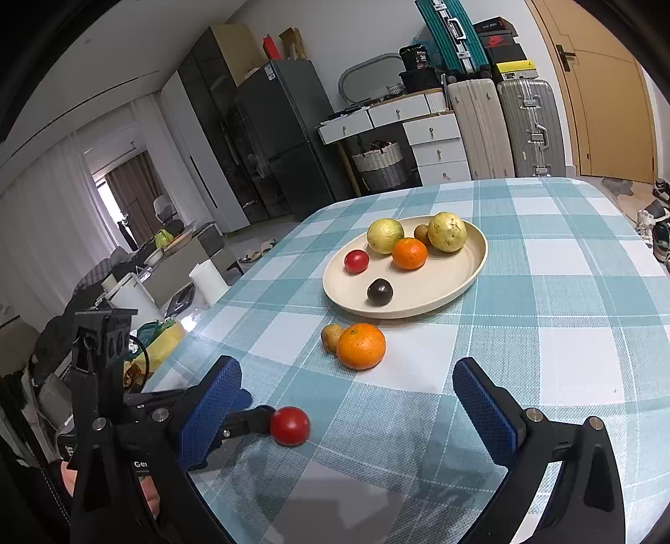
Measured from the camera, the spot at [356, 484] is 16 cm away.
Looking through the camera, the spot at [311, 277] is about 45 cm away.
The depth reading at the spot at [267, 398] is 26 cm.
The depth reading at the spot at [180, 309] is 86 cm.
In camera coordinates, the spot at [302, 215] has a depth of 266 cm.
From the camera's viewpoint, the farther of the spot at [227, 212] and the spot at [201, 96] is the spot at [227, 212].
